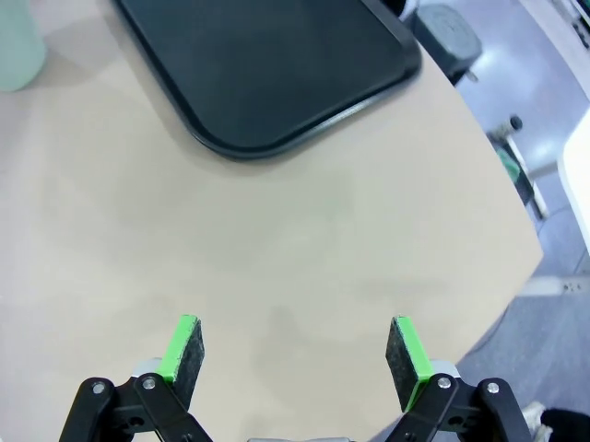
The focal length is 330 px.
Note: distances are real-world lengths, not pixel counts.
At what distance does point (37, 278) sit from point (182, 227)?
5.43 inches

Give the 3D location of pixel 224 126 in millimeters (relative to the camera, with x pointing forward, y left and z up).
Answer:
(264, 60, 84)

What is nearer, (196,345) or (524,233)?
(196,345)

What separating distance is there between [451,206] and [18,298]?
40.8 cm

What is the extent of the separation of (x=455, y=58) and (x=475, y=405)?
118.5 centimetres

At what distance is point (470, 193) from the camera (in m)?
0.312

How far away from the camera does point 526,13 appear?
6.192 ft

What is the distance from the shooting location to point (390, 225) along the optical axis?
0.286m

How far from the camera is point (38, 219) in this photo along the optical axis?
0.221 meters

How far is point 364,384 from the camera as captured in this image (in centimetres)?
25.7

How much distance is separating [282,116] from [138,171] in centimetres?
13.0

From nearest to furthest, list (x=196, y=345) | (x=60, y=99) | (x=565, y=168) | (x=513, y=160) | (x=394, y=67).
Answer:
(x=196, y=345) → (x=60, y=99) → (x=394, y=67) → (x=565, y=168) → (x=513, y=160)

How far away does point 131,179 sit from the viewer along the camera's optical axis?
0.245 meters

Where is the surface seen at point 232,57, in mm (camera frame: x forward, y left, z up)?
(277, 59, 158)

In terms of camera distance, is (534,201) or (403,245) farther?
(534,201)

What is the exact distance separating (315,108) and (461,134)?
0.548 feet

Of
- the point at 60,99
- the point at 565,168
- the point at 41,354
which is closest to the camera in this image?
the point at 41,354

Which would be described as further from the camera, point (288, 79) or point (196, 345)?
point (288, 79)

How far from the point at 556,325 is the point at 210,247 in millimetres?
1929

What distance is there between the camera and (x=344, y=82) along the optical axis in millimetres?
296

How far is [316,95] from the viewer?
0.287m

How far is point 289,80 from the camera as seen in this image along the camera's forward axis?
0.931 feet

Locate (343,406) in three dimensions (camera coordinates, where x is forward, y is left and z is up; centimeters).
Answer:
(25.0, -4.0, -15.0)
